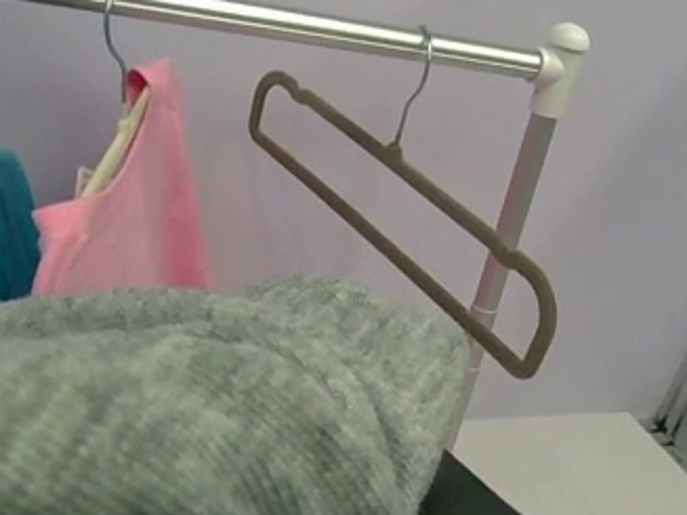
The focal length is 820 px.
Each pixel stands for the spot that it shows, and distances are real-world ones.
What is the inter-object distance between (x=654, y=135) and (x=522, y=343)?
0.970 feet

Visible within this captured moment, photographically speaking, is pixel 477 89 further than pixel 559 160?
No

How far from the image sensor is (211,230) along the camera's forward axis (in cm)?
80.9

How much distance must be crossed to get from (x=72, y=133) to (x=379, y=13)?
0.294m

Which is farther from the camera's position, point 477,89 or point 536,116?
point 477,89

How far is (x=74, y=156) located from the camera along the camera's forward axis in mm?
724

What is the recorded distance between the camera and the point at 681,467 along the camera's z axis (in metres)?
1.086

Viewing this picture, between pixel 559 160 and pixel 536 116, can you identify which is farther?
pixel 559 160

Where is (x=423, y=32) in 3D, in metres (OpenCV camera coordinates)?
(0.052, -0.144, 0.528)

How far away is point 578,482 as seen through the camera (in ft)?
3.241

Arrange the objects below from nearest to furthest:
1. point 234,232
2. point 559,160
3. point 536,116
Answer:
point 536,116, point 234,232, point 559,160

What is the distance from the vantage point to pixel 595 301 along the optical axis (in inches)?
40.63

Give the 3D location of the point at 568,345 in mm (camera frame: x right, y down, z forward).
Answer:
(293, 115, 1055)

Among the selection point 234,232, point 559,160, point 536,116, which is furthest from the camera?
point 559,160

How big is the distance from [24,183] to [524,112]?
50.8 centimetres

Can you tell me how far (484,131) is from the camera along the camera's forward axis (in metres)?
0.859

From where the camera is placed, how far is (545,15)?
0.816 metres

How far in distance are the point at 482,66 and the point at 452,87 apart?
276 mm

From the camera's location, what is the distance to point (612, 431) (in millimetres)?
1104

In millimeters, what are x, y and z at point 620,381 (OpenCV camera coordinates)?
(387, 173, 1124)

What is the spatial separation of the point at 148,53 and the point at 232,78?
7.7 cm

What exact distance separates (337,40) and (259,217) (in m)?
0.338

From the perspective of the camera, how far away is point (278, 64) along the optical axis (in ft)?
2.471
